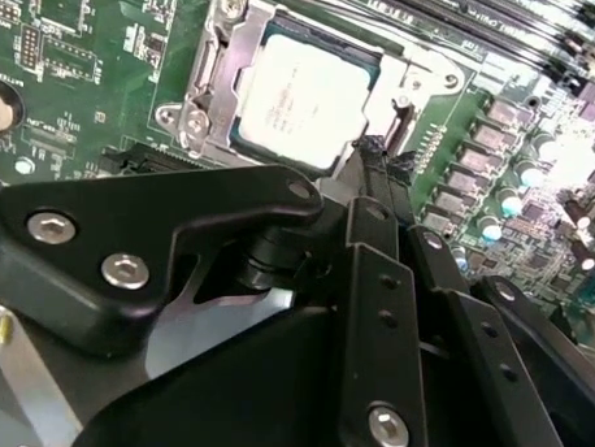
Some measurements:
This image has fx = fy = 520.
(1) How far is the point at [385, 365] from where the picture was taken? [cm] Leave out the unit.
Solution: 7.1
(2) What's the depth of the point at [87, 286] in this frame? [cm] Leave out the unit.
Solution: 6.8
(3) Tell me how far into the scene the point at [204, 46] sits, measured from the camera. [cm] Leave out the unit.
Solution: 18.3
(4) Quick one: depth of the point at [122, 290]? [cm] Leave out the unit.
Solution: 7.0
